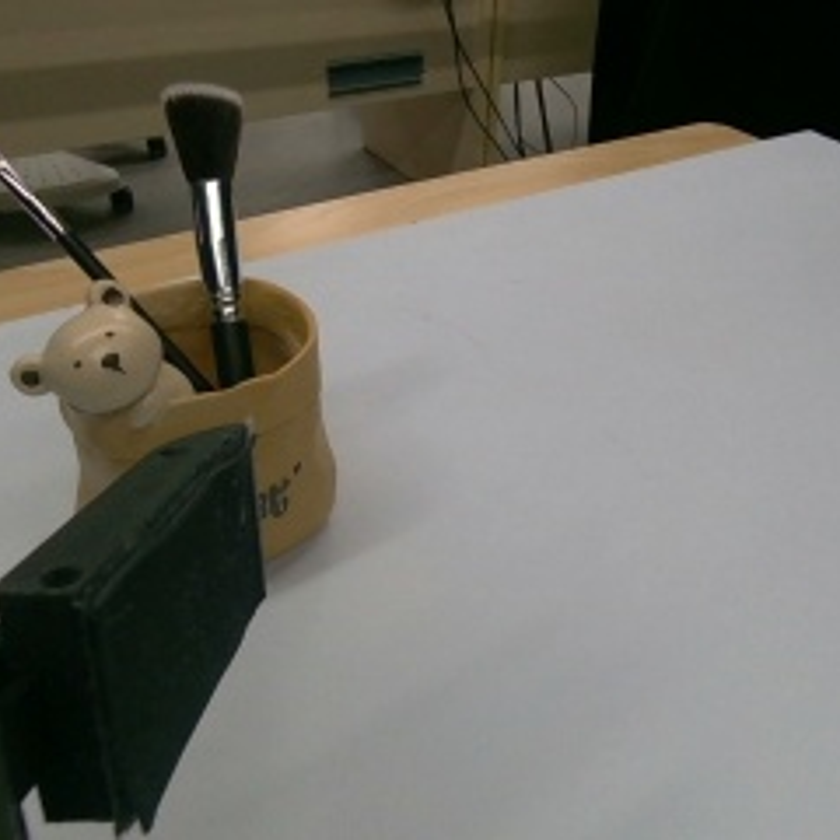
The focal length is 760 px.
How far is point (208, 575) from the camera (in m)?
0.082
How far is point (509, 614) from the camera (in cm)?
25.2
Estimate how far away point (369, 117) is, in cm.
211.0
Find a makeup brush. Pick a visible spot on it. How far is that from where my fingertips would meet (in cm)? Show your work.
Where the fingertips would meet: at (552, 471), depth ≈ 11.4 cm
Makeup brush: at (204, 106), depth ≈ 23.8 cm
Ahead = object depth − fingertip depth = 23.8 − 11.4 = 12.4 cm
Right of the fingertips ≈ -9.9 cm
Down from the fingertips ≈ -10.7 cm
Total distance = √(ahead² + right² + down²) = √(12.4² + (-9.9)² + (-10.7)²) = 19.1 cm
